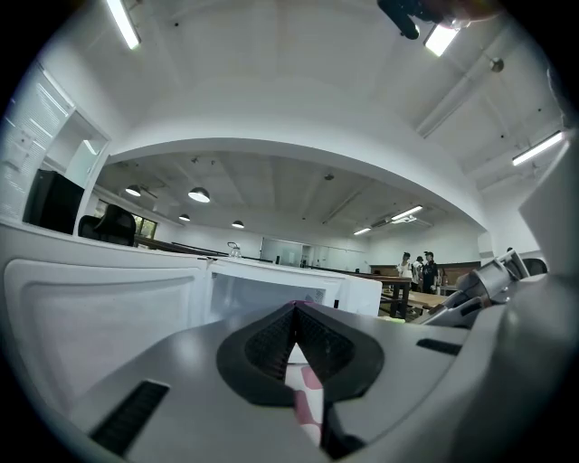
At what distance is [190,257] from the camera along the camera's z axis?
213mm

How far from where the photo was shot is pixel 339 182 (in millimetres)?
2887

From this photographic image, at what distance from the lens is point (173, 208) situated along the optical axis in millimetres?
4109

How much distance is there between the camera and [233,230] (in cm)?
439.5

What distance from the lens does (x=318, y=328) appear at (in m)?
0.07

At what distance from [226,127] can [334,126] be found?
1.22 meters

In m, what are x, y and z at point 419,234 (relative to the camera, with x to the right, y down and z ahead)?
(4.318, 0.044, 3.632)

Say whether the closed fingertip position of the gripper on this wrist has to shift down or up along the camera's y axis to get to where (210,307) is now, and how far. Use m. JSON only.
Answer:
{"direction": "down", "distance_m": 0.130}

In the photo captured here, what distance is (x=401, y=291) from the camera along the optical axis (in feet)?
3.89

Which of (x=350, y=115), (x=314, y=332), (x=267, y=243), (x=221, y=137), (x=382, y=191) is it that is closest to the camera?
(x=314, y=332)

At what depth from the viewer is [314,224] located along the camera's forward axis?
15.006 feet

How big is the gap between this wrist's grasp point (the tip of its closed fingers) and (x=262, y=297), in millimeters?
484

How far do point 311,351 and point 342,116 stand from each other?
6.883 ft

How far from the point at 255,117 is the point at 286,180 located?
1866mm

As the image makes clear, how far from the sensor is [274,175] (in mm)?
2988

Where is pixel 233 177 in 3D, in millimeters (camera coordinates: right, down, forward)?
(-1460, -1411, 3161)

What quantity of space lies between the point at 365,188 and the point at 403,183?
1613 mm

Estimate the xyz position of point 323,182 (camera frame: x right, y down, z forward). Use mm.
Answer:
(727, -1176, 2979)

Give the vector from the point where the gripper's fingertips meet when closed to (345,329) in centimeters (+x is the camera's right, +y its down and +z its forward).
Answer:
(2.0, -0.2, -4.9)

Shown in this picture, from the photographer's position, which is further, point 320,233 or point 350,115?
point 320,233

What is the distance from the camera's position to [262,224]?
14.435ft

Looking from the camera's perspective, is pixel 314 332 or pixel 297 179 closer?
pixel 314 332

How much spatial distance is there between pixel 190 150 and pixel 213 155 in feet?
4.66

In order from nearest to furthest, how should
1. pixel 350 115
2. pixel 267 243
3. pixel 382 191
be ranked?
1. pixel 350 115
2. pixel 382 191
3. pixel 267 243

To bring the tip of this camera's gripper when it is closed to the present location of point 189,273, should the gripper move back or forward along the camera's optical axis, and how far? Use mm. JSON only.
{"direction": "forward", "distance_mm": 102}

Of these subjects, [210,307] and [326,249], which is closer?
[210,307]

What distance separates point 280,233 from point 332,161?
3273mm
